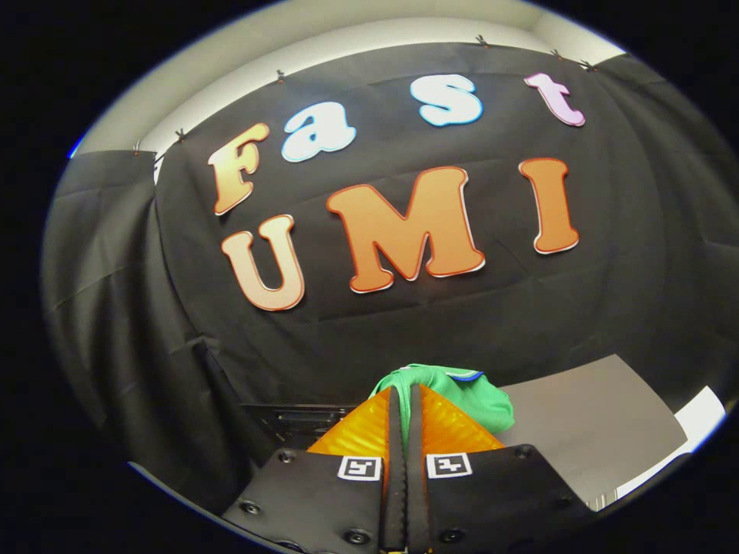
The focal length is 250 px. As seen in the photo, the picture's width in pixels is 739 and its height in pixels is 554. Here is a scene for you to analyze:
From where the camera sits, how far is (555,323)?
604 millimetres

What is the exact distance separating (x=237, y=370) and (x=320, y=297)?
550 mm

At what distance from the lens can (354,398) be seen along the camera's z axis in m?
0.810

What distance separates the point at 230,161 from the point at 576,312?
1.303 m

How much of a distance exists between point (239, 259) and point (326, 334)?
0.404 metres

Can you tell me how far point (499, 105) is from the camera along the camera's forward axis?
1.566 feet

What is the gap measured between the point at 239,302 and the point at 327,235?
45.0 cm

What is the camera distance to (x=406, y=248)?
63.2 centimetres

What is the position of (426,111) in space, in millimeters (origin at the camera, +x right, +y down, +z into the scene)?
(137, -535, 531)

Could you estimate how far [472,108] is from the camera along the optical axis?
0.501 m

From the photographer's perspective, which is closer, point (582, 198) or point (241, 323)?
point (582, 198)

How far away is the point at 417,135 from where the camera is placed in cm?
55.5

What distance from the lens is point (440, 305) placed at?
662 millimetres

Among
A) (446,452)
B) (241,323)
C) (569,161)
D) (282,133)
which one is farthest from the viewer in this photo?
(241,323)

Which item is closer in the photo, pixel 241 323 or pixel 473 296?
pixel 473 296

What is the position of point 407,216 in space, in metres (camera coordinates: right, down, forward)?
(0.094, -0.177, 0.612)

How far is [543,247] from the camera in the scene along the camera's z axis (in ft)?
1.846

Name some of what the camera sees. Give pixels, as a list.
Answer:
- green garment (471, 393)
- flat grey panel (597, 427)
- white strip (702, 415)
